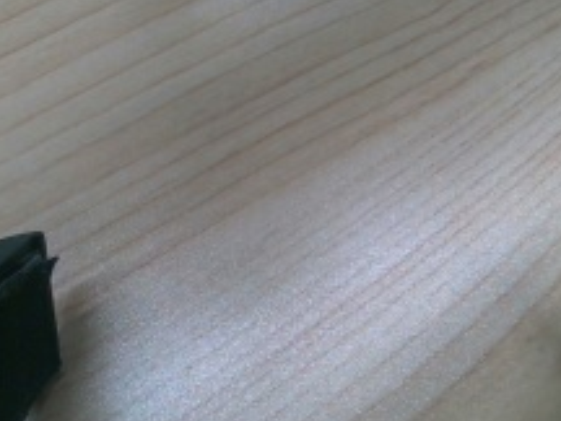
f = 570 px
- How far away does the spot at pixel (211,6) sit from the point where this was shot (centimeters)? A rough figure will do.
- 14 cm
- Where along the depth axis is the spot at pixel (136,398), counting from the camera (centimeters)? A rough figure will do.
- 9 cm
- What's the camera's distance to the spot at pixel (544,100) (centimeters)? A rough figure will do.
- 13 cm
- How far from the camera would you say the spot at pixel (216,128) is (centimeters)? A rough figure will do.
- 12 cm
